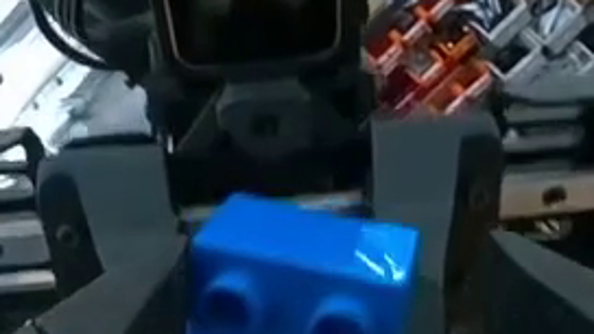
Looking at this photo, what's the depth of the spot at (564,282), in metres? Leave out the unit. 0.086
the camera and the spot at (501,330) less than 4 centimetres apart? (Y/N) N
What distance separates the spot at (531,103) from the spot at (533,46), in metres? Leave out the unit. 2.110
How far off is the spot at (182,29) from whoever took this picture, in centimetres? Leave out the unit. 17.5
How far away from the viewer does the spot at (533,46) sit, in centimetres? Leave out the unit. 215.3
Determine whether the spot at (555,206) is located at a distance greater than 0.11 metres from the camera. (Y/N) Y
